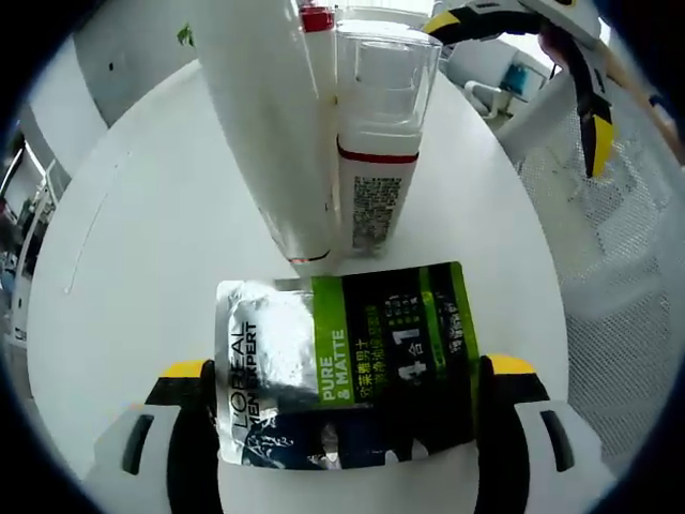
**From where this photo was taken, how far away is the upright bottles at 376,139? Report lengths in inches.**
approx. 2.4 in

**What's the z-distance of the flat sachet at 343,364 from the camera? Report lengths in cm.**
approx. 11.2 cm

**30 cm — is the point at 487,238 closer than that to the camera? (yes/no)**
yes

